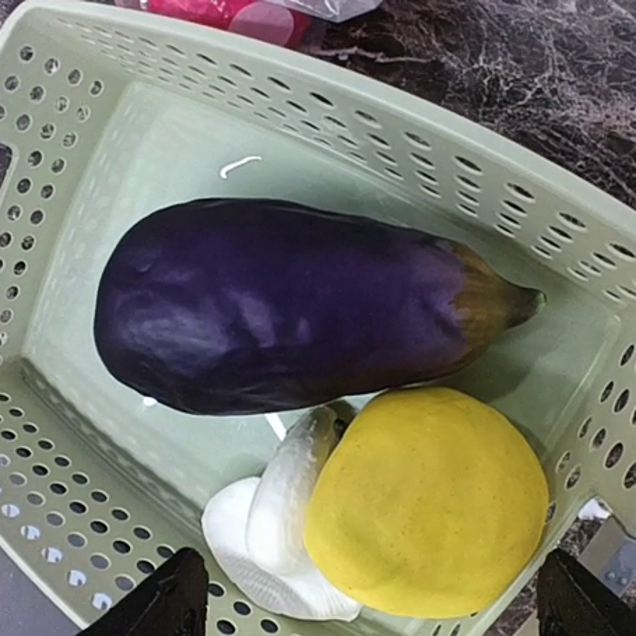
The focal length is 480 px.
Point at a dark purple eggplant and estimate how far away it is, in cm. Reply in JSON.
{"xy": [239, 306], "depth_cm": 12.8}
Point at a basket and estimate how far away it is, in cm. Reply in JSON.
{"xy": [127, 115], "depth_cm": 20.5}
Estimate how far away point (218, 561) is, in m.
0.19
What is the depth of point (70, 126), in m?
0.18
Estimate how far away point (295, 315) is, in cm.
12.8
